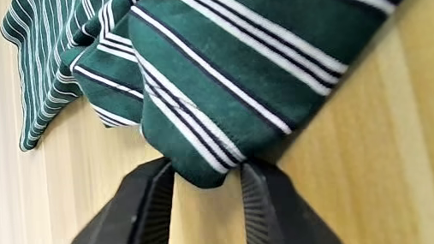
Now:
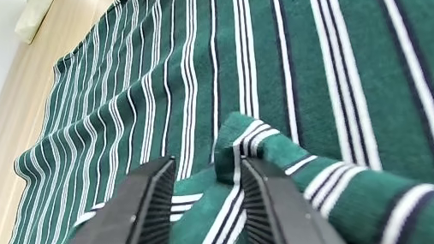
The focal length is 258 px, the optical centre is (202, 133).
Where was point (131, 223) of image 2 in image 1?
on the gripper
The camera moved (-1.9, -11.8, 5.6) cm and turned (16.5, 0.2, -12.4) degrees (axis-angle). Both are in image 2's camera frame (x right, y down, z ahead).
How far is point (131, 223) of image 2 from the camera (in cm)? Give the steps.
Same point in image 1: it moves with the camera, so can't triangulate
Depth ≈ 6.1 cm
